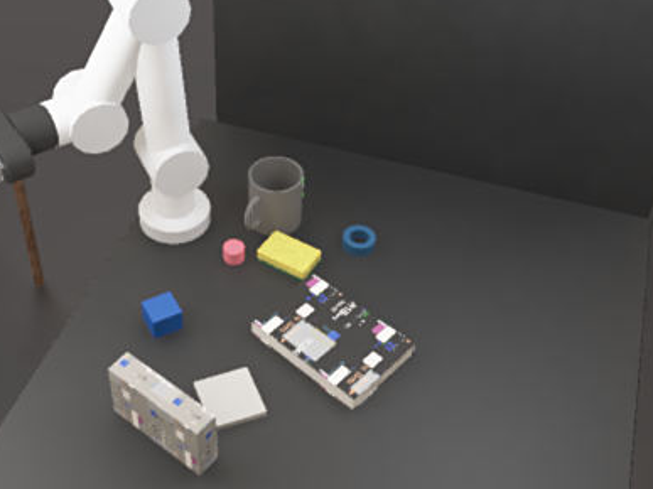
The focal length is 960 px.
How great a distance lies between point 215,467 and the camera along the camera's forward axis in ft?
4.258

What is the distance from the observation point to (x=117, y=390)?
1.301m

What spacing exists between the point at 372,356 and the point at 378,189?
39.3cm

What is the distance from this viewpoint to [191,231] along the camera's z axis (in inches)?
62.01

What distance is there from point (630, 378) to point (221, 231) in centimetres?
66.1

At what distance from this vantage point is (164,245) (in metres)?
1.581

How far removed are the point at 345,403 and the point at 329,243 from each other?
31.8cm

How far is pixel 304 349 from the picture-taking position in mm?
1413

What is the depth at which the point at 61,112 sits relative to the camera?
1.384 m

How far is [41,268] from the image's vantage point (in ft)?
8.545

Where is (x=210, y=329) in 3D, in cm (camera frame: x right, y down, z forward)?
(-17.8, 13.0, 146.2)

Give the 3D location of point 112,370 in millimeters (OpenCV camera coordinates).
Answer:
(-288, 170, 1278)

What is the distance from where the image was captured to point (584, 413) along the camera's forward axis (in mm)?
1403

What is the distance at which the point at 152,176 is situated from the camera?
147.8 cm

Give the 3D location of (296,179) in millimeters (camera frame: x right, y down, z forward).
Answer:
(-51, -109, 1614)

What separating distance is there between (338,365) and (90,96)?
53.5 cm
